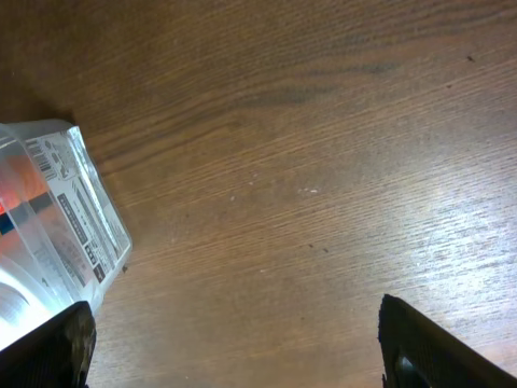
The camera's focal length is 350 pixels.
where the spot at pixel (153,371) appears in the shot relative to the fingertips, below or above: below
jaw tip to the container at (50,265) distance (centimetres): 11.3
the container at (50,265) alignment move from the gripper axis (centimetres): left 8.5, then down 3.2
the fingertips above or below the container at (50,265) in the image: below
